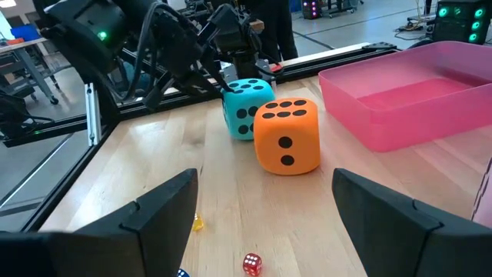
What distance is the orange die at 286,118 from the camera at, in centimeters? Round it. It's roughly 30 cm from the lens.
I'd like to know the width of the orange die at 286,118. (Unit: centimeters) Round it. Something like 8 cm.
